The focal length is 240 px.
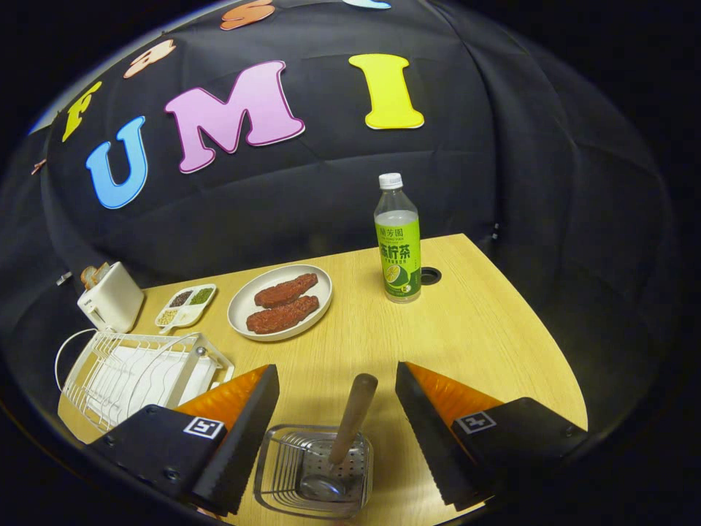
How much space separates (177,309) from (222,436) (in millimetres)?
516

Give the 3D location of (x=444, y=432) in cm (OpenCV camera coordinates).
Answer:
(3.9, 7.5, 6.5)

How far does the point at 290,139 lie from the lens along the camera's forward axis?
0.492m

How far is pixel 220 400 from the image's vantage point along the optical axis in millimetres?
83

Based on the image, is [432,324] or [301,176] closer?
[432,324]

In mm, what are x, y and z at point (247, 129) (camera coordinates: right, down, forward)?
(-246, -380, 460)

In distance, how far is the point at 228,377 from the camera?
0.880 ft

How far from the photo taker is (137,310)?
1.504 feet

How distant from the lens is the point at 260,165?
1.687ft

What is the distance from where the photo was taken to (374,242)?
65.5cm

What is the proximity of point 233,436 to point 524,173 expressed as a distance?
81.1cm

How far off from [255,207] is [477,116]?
70.6 cm

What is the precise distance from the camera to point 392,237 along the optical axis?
0.982ft

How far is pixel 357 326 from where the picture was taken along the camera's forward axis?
32.6 cm

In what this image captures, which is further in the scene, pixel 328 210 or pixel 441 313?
pixel 328 210

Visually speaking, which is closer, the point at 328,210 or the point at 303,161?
the point at 303,161

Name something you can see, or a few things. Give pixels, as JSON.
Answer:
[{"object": "basket", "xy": [274, 475]}]

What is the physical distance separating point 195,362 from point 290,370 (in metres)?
0.125
